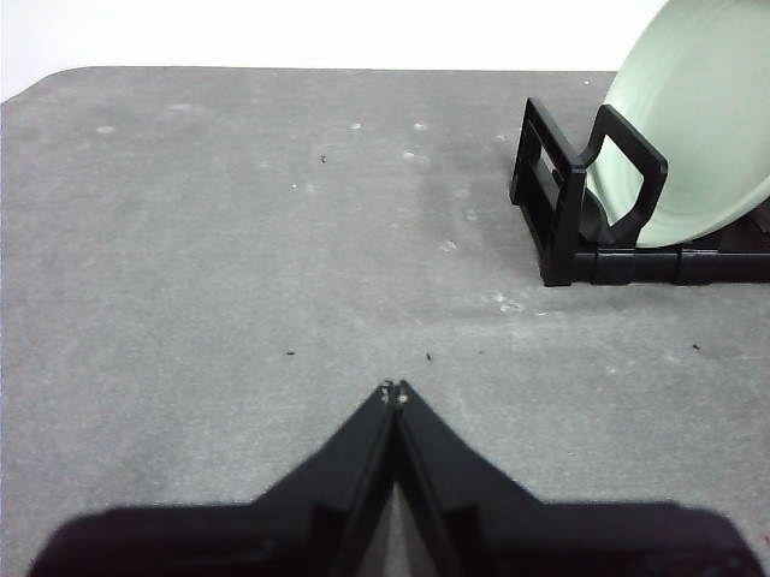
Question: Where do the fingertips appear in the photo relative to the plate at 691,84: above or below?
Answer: below

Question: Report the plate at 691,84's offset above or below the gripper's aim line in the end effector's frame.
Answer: up 2.8 in

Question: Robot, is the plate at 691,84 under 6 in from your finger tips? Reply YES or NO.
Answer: NO

